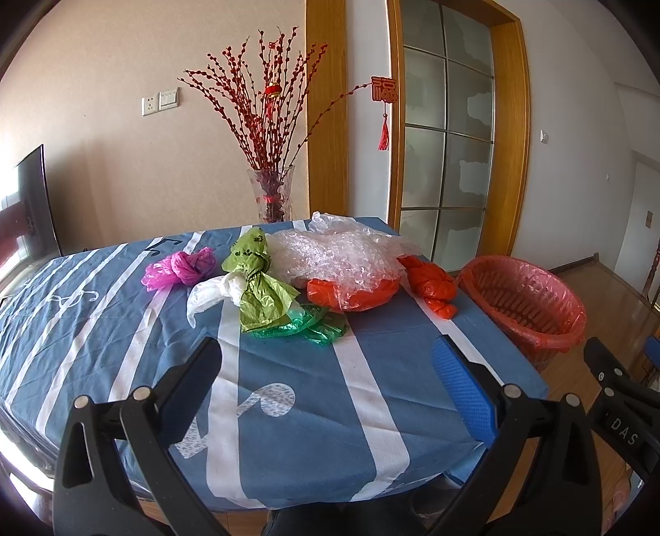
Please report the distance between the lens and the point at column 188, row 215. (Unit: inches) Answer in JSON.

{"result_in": 36.6}

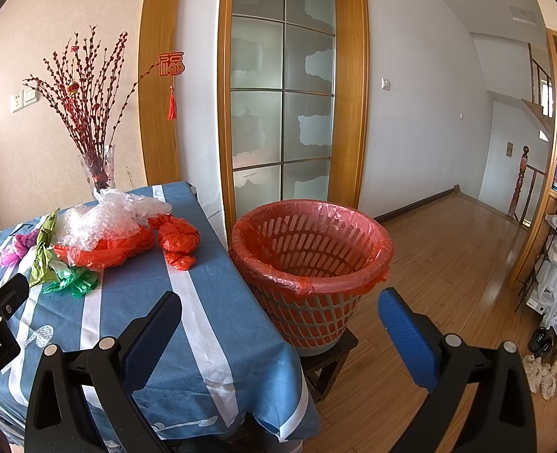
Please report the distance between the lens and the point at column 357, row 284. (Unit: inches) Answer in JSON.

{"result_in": 12.1}

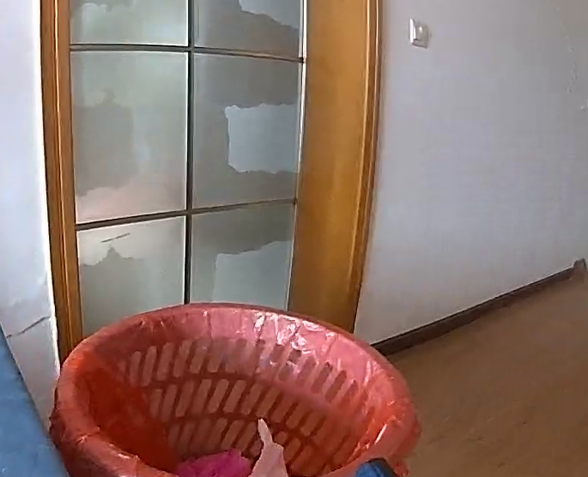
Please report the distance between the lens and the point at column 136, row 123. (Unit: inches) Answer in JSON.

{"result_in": 56.9}

